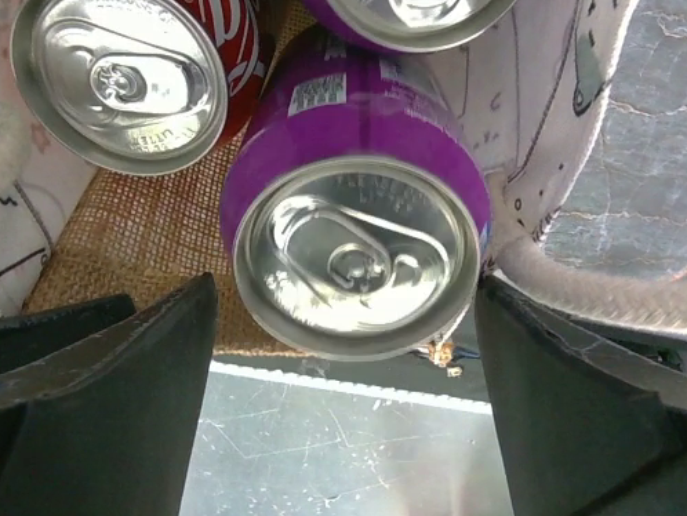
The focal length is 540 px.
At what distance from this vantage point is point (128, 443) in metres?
0.092

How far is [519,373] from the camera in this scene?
0.113 m

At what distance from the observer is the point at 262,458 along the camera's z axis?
0.484 m

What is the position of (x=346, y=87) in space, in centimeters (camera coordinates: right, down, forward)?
(0.1, -4.0, 12.4)

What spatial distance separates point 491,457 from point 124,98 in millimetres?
463

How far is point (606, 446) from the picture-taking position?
0.248 ft

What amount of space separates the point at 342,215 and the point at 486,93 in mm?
67

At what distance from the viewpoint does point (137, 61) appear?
5.03 inches

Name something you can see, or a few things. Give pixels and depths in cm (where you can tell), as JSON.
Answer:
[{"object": "purple can", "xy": [366, 135]}, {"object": "red can", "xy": [117, 66], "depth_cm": 12.8}]

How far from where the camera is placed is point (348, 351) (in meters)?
0.133

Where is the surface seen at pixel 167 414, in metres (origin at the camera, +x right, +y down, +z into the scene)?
(-0.036, 0.032, 0.111)

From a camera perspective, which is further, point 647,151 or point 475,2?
point 647,151

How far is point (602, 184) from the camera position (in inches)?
11.72

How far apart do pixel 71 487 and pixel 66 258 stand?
0.328ft

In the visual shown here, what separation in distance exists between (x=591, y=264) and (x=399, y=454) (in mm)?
248

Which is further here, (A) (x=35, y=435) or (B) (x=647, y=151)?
(B) (x=647, y=151)

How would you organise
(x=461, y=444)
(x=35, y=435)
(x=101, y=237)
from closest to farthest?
1. (x=35, y=435)
2. (x=101, y=237)
3. (x=461, y=444)

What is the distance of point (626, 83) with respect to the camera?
0.258 meters
